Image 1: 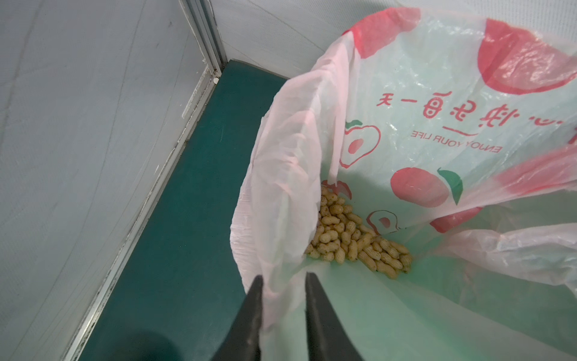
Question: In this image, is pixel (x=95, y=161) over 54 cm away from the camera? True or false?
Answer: false

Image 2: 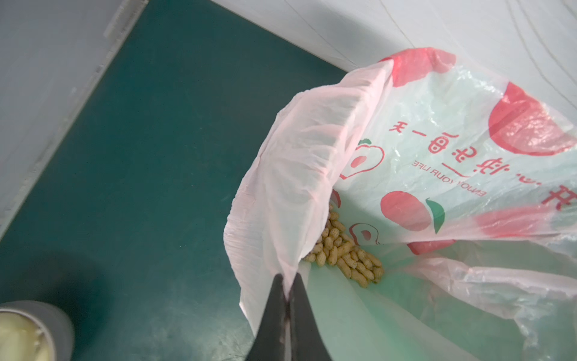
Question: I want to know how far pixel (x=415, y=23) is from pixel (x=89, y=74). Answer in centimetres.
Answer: 54.6 cm

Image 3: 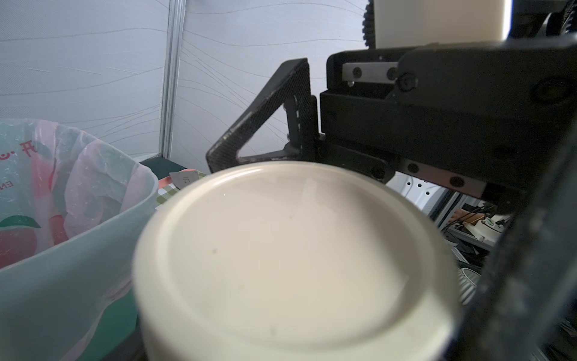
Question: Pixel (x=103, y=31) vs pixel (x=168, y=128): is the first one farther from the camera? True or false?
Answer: false

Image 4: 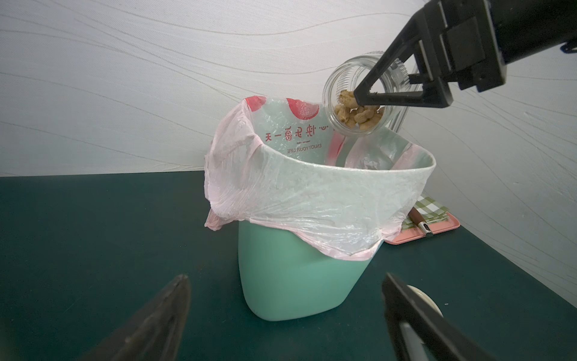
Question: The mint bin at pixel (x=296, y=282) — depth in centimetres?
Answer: 23.9 cm

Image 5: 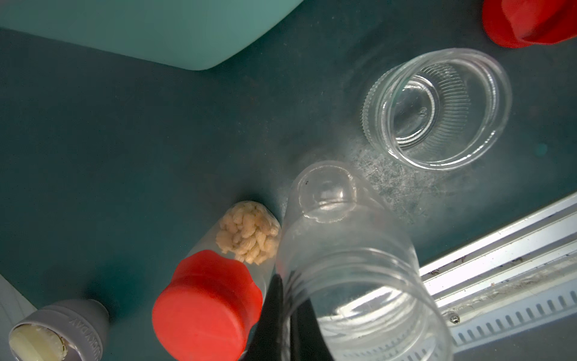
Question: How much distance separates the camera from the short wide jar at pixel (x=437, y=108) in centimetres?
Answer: 19.4 cm

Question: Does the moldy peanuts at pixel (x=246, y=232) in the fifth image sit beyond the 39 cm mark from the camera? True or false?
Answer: false

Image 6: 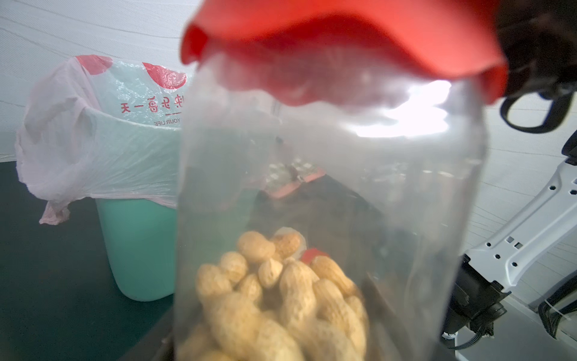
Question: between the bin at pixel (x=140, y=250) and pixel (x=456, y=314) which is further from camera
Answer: pixel (x=456, y=314)

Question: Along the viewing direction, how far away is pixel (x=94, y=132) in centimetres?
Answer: 15.0 cm

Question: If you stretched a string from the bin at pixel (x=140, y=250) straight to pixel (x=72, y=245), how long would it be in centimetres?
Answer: 19.4 cm

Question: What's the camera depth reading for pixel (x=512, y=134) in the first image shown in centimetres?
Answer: 15.1 cm

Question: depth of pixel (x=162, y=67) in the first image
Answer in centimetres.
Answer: 35.0 cm

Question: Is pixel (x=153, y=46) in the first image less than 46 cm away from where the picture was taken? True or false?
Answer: true

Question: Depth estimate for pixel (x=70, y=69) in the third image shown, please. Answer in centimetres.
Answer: 47.5 cm

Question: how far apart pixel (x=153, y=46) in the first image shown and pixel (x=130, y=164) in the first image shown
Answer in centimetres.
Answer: 18.6 cm

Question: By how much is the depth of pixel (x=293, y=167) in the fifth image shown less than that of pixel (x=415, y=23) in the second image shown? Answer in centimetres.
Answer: 8.8 cm

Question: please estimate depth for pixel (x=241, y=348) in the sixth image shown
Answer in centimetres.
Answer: 5.5 cm

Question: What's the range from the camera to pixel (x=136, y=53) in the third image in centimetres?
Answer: 61.4 cm

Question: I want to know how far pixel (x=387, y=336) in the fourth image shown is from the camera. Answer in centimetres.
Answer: 31.0 cm

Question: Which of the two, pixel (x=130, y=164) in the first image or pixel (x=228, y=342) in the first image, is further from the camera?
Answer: pixel (x=130, y=164) in the first image

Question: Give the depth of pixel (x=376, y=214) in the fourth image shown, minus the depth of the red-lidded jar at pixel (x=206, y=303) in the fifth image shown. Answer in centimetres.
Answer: 6.8 cm

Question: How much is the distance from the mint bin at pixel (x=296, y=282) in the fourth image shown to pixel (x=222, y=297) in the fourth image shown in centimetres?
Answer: 14.6 cm

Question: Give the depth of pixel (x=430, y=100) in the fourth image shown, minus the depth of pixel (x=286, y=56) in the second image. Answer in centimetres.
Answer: -26.9 cm

